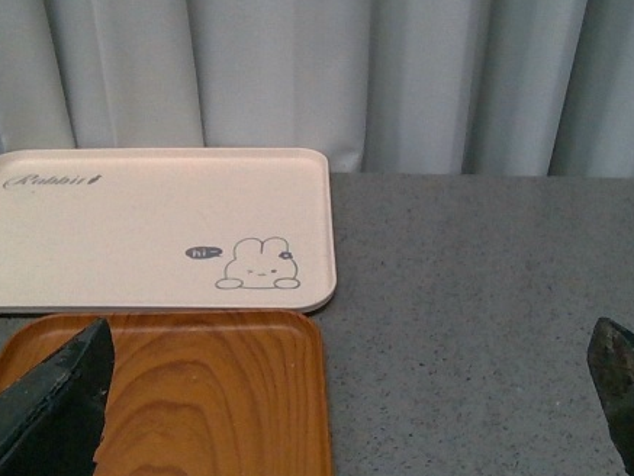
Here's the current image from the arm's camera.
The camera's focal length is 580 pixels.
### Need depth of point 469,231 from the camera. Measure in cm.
54.6 centimeters

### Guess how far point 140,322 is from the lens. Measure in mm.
428 millimeters

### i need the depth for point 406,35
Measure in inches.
22.6 inches

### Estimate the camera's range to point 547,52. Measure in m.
0.571 meters

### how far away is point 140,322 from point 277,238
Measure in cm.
15.2 centimeters

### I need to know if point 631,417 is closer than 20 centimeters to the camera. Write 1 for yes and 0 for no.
1

